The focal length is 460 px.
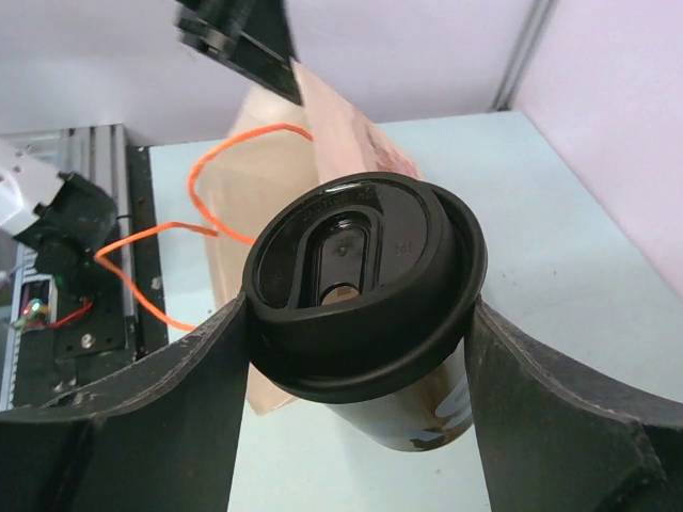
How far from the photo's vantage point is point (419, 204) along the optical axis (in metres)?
0.15

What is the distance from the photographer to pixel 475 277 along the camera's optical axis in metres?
0.14

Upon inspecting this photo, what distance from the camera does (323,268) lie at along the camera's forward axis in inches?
5.92

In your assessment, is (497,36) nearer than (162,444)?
No

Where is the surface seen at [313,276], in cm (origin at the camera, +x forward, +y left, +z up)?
(14.9, 0.9, -0.7)

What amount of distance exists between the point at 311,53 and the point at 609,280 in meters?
0.59

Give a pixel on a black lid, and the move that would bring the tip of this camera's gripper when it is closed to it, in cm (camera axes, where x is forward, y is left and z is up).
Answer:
(365, 281), offset (-1.4, -0.1, 1.0)

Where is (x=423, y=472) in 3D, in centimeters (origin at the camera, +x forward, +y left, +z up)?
(47.4, -8.5, -22.6)

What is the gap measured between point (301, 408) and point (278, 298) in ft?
1.29

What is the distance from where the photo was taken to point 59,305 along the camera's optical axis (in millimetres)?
543

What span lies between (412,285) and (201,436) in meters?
0.06

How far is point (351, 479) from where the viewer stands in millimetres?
464

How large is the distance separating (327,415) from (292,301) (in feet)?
1.31

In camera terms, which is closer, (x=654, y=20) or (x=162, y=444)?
(x=162, y=444)

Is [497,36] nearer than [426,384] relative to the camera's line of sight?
No

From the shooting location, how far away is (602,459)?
0.06m

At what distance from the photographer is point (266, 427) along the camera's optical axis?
49.0 cm

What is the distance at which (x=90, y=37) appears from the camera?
653 mm
